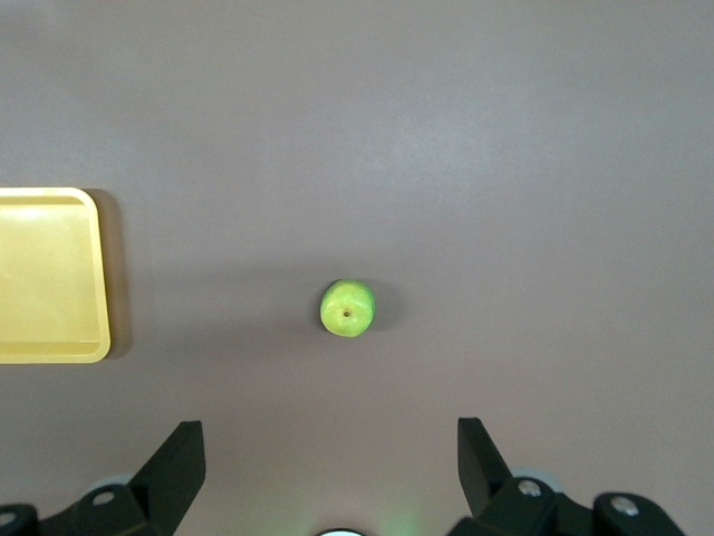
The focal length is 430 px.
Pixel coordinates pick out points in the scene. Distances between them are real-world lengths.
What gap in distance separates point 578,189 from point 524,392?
12.63 inches

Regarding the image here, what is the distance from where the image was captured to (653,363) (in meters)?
0.67

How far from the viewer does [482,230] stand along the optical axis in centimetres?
63.9

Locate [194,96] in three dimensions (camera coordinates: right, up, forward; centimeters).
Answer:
(-23.7, 24.8, 61.6)

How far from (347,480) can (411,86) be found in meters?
0.62

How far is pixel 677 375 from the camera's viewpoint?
669 millimetres

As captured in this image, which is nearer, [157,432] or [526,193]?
[526,193]

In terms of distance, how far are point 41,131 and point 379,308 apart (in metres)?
0.56

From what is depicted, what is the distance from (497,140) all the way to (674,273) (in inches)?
13.25

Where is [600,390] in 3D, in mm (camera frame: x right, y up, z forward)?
(380, -190, 676)

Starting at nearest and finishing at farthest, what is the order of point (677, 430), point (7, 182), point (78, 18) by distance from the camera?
1. point (78, 18)
2. point (7, 182)
3. point (677, 430)

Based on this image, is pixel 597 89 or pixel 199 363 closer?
pixel 597 89

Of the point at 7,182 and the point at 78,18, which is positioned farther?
the point at 7,182

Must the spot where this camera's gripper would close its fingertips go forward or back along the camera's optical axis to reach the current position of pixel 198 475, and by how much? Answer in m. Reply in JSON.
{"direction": "back", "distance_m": 0.019}

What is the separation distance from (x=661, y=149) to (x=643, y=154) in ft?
0.08

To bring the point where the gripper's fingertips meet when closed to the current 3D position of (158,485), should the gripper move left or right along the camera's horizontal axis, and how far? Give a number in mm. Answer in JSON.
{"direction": "left", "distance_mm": 43}

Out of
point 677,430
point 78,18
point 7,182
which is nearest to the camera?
point 78,18

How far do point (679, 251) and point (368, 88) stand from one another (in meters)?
0.52

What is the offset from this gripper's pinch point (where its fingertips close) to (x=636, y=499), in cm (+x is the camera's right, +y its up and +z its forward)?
(7.2, 0.9, -6.9)

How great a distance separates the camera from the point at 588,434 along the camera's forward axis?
2.259ft

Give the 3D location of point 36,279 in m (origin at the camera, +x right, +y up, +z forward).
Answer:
(-0.499, -0.015, 0.660)

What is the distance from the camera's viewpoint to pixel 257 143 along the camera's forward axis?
62.5 centimetres

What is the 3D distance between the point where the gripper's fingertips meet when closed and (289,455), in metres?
0.60

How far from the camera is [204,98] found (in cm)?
61.6

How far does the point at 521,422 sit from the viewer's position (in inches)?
27.06

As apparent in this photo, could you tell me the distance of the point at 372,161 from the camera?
2.054 ft

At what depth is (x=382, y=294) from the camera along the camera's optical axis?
658 millimetres
